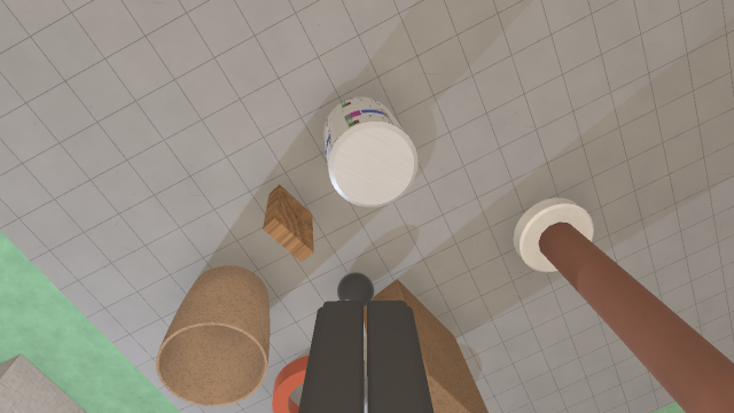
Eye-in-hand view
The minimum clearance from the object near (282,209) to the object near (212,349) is 0.076 m.
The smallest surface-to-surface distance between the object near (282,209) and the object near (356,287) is 0.076 m.
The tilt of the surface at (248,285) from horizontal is 85°.
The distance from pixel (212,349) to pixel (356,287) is 0.175 m.
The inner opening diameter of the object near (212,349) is 0.096 m.
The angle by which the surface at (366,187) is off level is 0°.
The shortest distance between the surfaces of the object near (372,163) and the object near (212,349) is 0.156 m.
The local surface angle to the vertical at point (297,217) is 0°.
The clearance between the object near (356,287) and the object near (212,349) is 0.077 m.
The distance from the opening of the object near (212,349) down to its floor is 0.108 m.
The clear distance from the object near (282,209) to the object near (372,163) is 0.061 m.
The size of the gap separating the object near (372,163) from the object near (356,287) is 0.120 m.
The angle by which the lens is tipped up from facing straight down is 25°.
